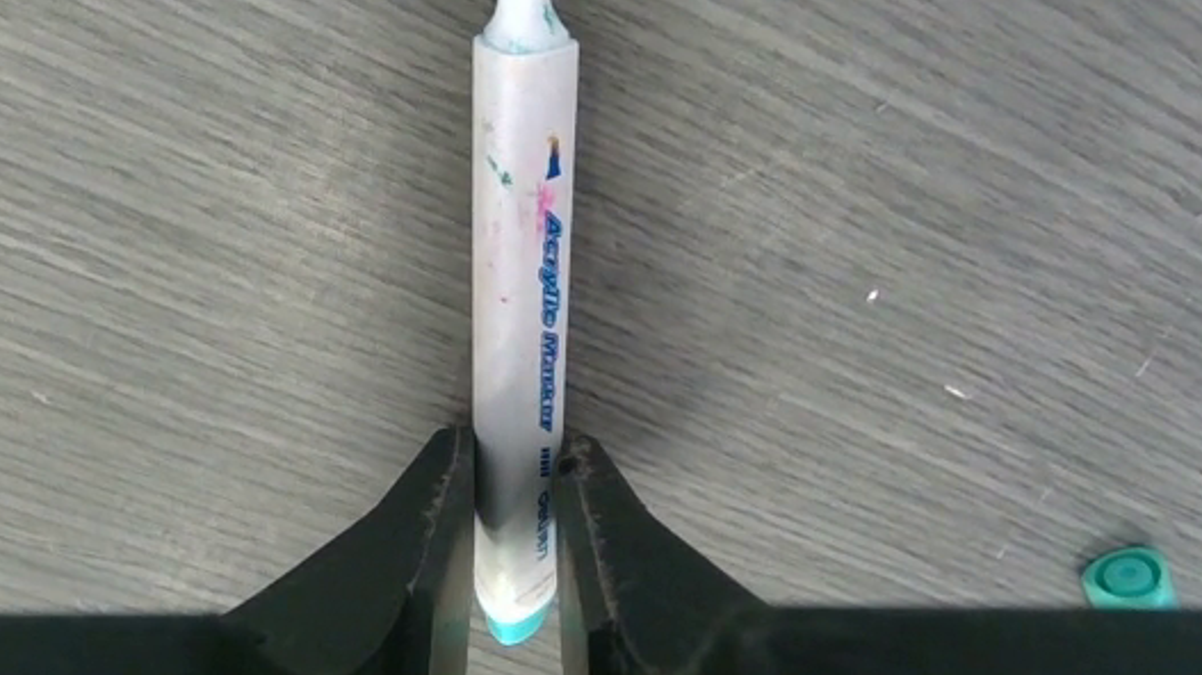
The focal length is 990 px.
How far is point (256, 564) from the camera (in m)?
0.163
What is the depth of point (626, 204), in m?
0.131
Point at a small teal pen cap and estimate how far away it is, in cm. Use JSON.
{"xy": [1125, 575], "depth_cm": 15.8}
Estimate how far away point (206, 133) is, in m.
0.127
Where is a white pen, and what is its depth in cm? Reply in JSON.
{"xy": [523, 229], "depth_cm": 12.2}
